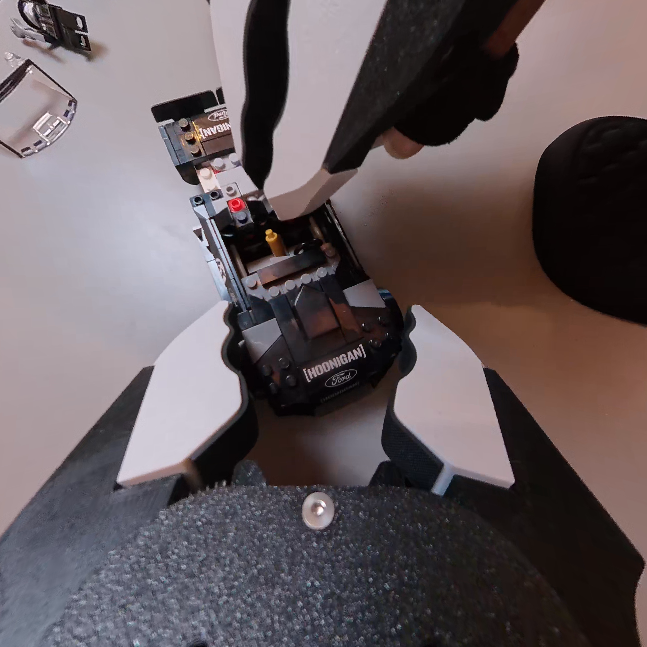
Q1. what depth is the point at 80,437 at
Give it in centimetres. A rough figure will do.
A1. About 13 cm from the camera.

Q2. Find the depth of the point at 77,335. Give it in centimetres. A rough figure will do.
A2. It's about 14 cm away.

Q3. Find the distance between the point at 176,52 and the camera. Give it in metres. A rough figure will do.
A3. That's 0.18 m.

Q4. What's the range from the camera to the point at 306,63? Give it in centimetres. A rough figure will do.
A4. 7 cm.

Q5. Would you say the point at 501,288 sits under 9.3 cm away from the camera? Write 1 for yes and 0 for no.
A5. 0

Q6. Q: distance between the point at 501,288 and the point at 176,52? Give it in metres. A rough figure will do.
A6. About 0.26 m apart.

